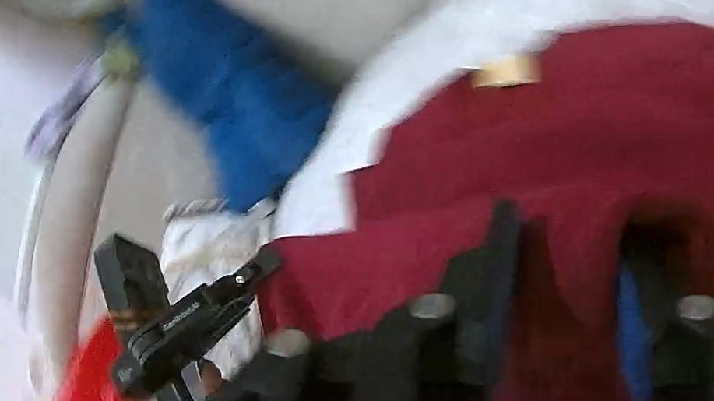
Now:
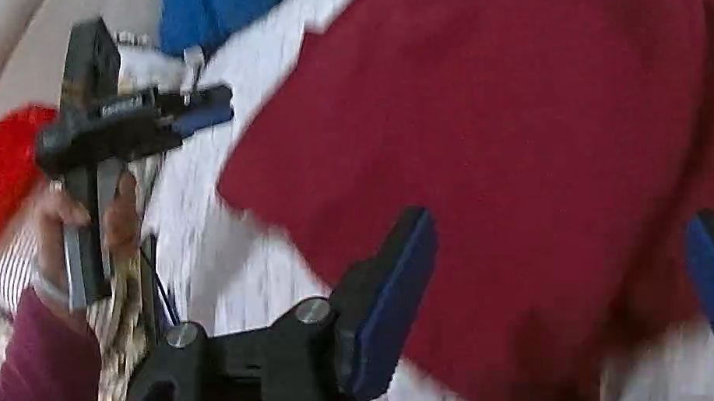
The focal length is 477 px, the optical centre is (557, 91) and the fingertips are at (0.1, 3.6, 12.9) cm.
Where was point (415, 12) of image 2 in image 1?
[443, 134]
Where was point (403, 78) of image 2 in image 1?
[452, 202]
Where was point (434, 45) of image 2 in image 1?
[470, 164]
